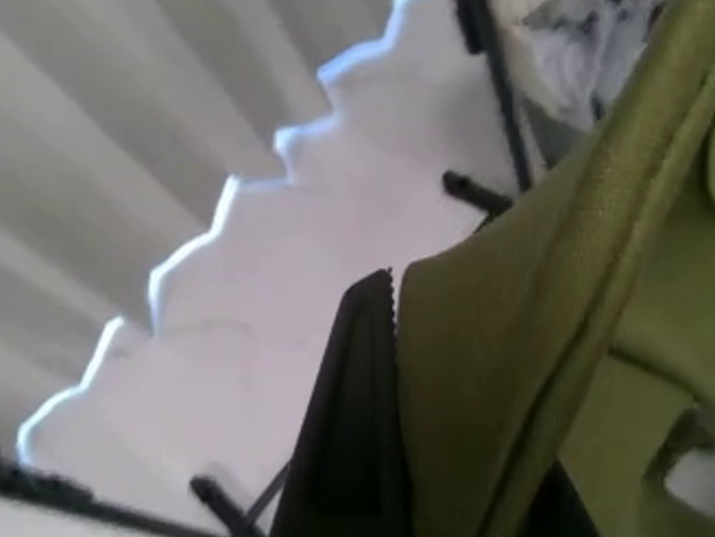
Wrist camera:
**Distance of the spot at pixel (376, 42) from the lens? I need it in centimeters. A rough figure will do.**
160 cm

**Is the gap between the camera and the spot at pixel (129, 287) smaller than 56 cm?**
no

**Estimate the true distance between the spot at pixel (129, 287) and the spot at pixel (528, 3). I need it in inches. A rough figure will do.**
35 in

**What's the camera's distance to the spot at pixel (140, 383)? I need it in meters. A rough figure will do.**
1.39 m

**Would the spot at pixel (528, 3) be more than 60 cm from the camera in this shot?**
yes

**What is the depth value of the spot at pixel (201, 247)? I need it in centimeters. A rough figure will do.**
150 cm

